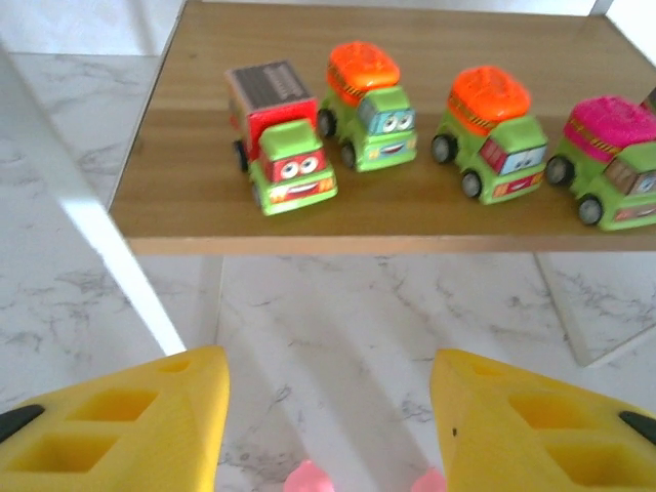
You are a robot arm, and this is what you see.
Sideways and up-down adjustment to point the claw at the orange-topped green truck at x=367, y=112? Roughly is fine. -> 1 cm to the right, then 4 cm up
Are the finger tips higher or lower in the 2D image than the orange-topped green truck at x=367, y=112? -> lower
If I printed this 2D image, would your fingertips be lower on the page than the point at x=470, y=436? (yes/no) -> no
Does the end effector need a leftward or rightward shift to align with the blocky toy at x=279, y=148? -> left
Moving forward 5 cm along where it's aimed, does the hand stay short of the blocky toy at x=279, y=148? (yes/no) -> yes
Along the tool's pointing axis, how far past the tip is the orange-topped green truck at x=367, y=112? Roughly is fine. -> about 9 cm
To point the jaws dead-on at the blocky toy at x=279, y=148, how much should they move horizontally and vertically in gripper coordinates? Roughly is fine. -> 2 cm to the left, then 3 cm up
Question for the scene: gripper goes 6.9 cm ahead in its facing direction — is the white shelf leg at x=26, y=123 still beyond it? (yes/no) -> no
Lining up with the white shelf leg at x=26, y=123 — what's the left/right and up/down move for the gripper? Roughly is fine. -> 8 cm to the left, then 5 cm up
